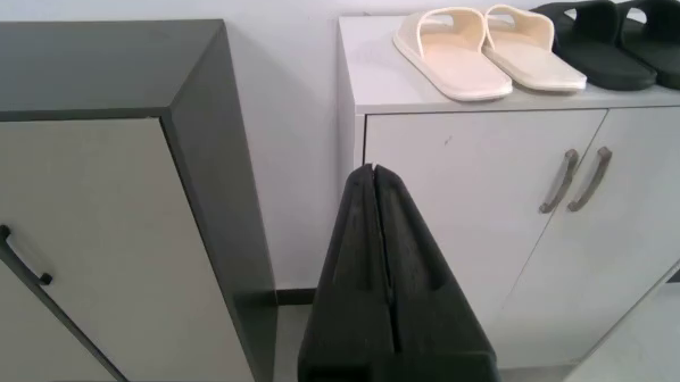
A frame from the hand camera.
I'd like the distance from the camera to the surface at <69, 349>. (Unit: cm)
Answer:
About 56.4 centimetres.
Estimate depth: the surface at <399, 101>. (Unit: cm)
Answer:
About 32.6 centimetres.
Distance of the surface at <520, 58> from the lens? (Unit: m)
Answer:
About 0.360 metres.
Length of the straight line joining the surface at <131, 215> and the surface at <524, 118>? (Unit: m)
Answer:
About 0.406 metres.
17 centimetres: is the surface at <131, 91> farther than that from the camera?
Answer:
Yes.
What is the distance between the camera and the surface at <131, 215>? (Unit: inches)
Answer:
About 15.5 inches.
